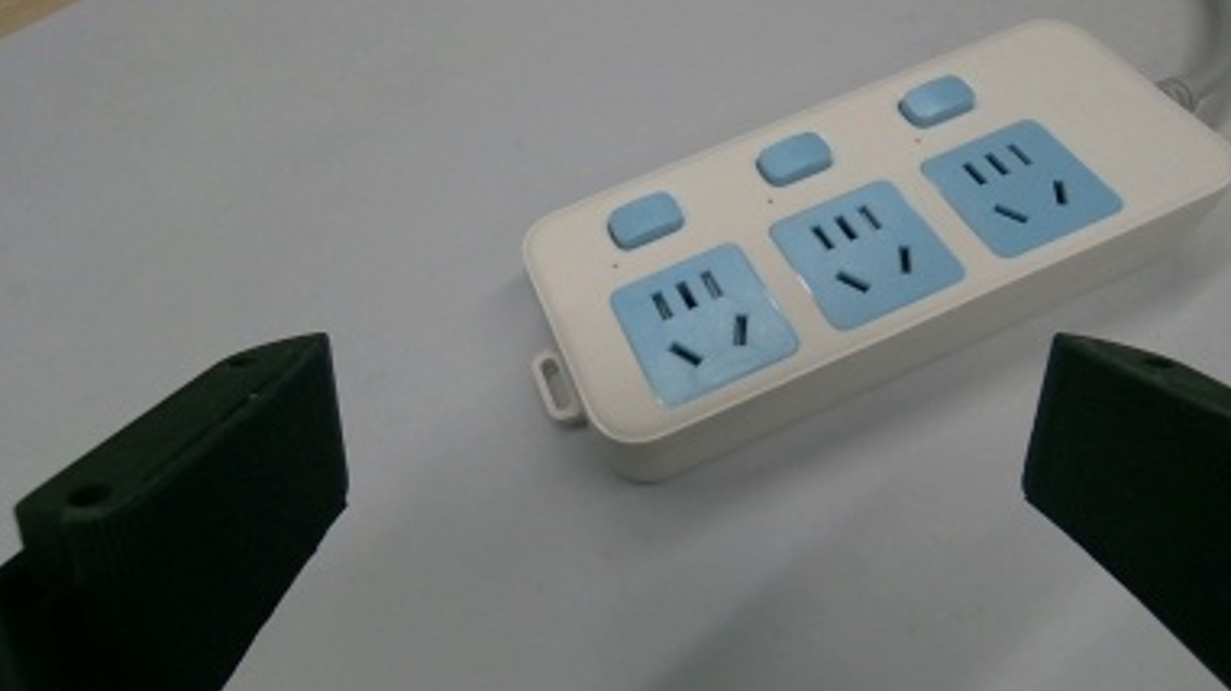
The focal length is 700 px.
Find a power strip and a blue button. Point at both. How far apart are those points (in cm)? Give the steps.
Power strip: at (815, 256), depth ≈ 16.6 cm
Blue button: at (796, 156), depth ≈ 17.9 cm
Difference in the image plane ≈ 2.7 cm
Depth difference = 17.9 - 16.6 = 1.3 cm
Distance = √(difference in the image plane² + depth difference²) = √(2.7² + 1.3²) = 3.0 cm
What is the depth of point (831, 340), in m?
0.155
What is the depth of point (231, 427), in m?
0.070
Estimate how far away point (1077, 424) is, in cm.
8.6
